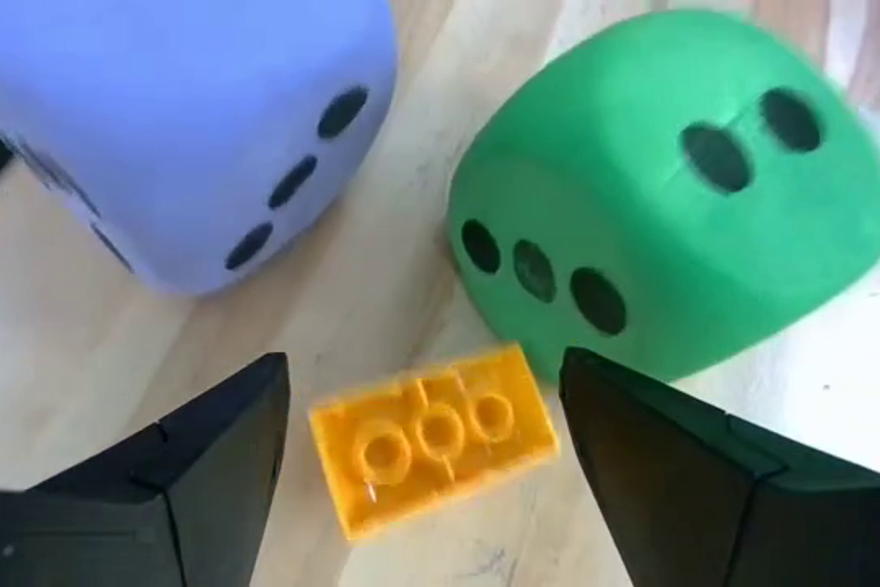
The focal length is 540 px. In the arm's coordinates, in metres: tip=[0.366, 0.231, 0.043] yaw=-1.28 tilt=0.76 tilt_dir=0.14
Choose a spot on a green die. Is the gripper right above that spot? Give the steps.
Green die: at (673, 206)
Spot straight below the gripper: (422, 397)
Gap right in the image ≈ 0.044 m
Gap up in the image ≈ 0.031 m
Image right, in the arm's axes = (cos(yaw), sin(yaw)) = (cos(-1.28), sin(-1.28)) = (0.287, -0.958)
Image up, in the arm's axes = (-sin(yaw), cos(yaw)) = (0.958, 0.287)
Move = gap right * image right + gap up * image up = 0.044 * (0.287, -0.958) + 0.031 * (0.958, 0.287) = (0.042, -0.033) m
Target = tip + move = (0.366, 0.231) + (0.042, -0.033) = (0.408, 0.198) m
Distance to move = sqrt(0.042^2 + (-0.033)^2) = 0.053 m
Lined up (within 0.02 m)? 0.053 >= 0.02, so no
